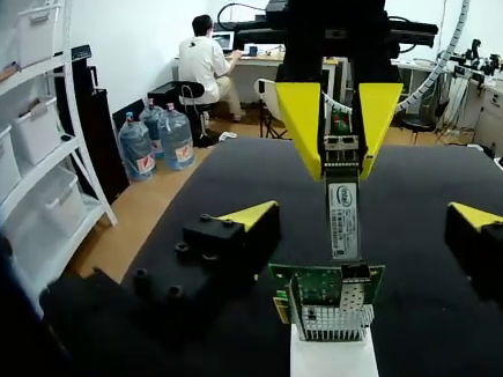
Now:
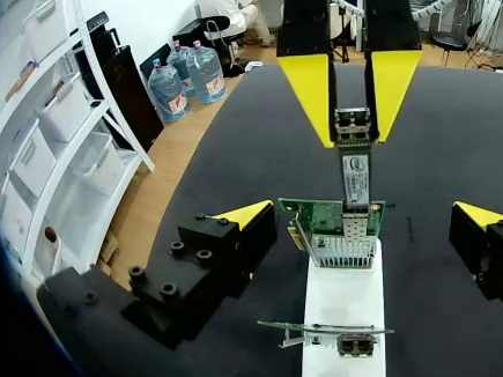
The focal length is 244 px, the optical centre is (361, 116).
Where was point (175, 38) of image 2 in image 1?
[149, 96]
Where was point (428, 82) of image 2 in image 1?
[402, 160]
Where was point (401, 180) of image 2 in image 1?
[383, 255]
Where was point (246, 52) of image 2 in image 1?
[217, 125]
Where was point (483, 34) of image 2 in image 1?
[451, 113]
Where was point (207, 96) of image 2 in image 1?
[175, 162]
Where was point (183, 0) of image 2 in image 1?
[162, 58]
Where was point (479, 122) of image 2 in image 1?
[455, 194]
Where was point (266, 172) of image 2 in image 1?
hidden
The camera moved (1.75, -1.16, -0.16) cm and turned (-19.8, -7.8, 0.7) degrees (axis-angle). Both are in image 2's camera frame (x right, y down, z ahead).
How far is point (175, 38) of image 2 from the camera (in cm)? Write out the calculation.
In image 1: (149, 96)
Lens distortion: too large to triangulate
Depth by eye ≈ 168.4 cm
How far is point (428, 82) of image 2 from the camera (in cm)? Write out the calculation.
In image 1: (402, 160)
Lens distortion: small
Corrected for the turn = (402, 160) rotated by (19.8, 7.8, -0.7) degrees = (437, 74)
Shift in x = 437 − 428 = 9 px, too small to triangulate
Depth by eye ≈ 52.8 cm
